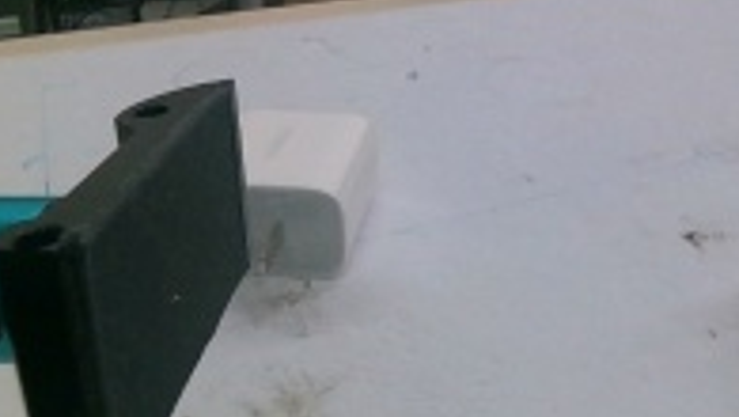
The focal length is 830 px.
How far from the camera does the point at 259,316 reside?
21.8 centimetres

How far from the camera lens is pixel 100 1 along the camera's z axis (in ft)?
5.20

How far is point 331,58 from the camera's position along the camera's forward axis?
374 mm

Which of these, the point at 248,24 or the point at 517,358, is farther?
the point at 248,24

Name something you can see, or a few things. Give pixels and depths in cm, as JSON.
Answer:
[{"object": "adapter", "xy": [305, 187], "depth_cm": 21.5}]

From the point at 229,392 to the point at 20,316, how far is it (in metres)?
0.13

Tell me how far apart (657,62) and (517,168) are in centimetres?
12.5

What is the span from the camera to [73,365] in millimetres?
73

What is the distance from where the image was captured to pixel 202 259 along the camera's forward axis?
0.10 meters

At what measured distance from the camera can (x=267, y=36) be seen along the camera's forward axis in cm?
40.5

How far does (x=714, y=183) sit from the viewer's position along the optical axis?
263 mm

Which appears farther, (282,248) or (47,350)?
(282,248)

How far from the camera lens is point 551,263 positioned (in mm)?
229

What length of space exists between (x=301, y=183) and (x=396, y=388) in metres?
0.06

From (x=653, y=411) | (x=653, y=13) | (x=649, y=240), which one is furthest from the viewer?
(x=653, y=13)

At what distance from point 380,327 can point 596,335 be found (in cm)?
5.4

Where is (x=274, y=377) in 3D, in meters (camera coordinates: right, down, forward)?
(-0.021, 0.038, 0.199)

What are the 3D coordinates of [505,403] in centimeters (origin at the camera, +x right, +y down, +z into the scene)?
(3.1, 4.3, 18.5)
